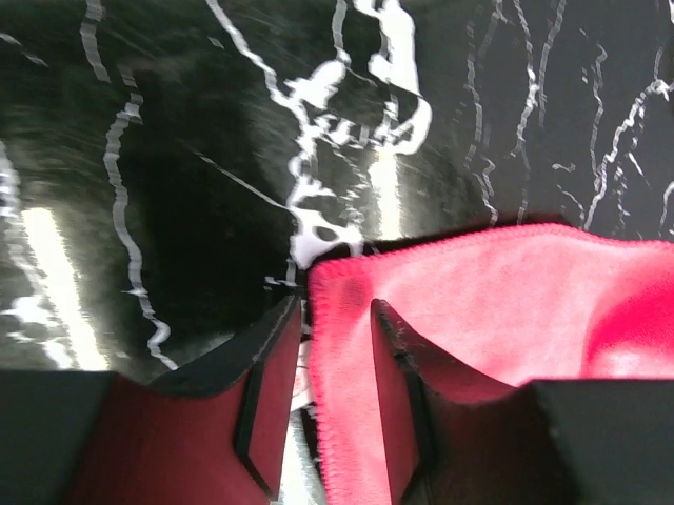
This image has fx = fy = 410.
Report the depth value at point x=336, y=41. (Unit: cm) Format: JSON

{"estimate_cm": 12.8}

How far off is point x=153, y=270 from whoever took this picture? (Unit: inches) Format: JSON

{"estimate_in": 5.1}

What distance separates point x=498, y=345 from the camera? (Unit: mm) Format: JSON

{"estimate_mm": 199}

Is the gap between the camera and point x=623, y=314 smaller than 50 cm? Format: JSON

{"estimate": true}

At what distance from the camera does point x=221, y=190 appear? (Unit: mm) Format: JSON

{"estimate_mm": 129}

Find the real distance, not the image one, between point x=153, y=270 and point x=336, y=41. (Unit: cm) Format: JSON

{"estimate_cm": 9.2}

